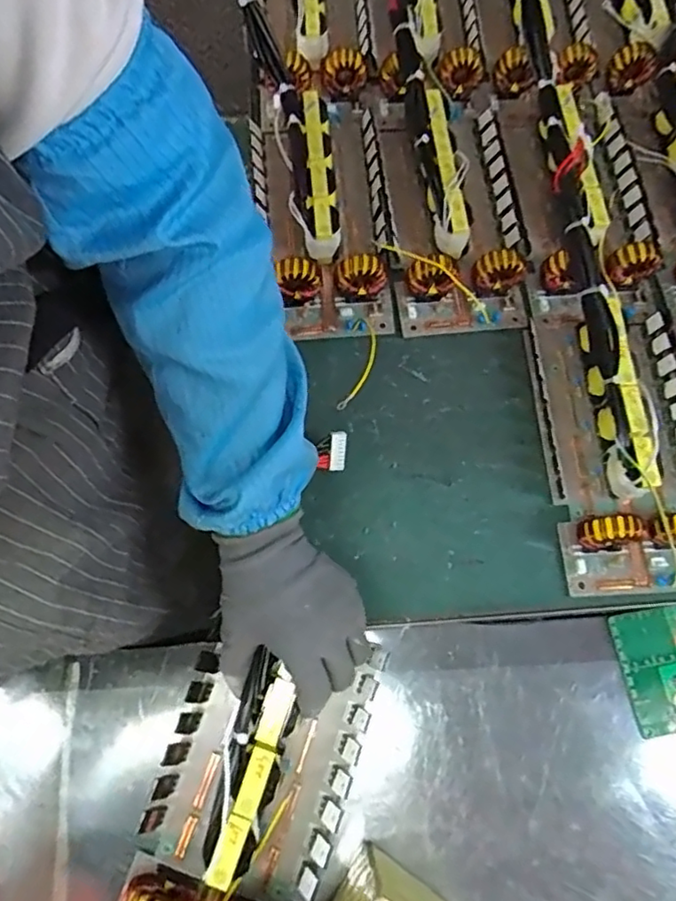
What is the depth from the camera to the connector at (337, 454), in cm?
54.8
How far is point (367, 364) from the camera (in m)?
0.545
